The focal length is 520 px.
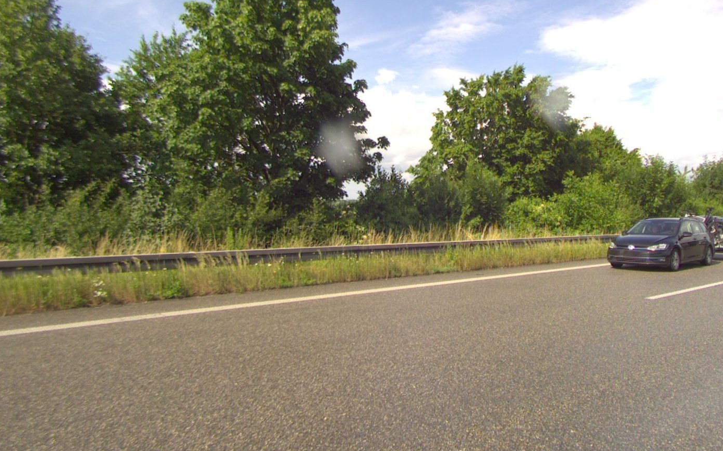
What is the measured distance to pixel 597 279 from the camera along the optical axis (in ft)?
37.5

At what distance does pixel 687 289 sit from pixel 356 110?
9515 mm

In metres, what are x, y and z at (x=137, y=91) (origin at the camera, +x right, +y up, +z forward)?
(-8.95, 5.19, 21.47)

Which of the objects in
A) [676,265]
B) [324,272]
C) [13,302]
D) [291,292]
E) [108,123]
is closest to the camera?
[13,302]

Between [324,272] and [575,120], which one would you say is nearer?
[324,272]

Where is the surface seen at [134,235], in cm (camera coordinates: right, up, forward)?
(-526, -22, 1256)

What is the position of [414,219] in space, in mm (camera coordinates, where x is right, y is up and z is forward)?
(1967, 219, 18834)

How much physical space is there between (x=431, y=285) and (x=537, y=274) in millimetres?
3399

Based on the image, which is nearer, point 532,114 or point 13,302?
point 13,302

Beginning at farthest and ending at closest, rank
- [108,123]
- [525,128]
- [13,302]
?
[525,128], [108,123], [13,302]

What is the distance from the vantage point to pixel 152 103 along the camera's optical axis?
1253 centimetres

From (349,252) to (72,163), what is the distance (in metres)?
7.04

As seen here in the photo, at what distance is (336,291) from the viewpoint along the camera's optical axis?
9954mm

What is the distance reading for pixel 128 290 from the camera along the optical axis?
29.6ft

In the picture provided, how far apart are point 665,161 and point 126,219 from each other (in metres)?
28.6

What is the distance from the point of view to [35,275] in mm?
8495

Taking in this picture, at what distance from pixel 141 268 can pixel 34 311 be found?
1.80 m

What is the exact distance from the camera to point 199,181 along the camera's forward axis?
641 inches

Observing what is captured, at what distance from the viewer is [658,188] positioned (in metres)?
28.4

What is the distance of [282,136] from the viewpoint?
14.8 meters

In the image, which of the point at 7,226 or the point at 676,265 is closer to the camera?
the point at 7,226

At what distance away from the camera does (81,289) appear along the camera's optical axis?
28.7 ft

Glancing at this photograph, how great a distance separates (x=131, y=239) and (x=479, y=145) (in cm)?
2078
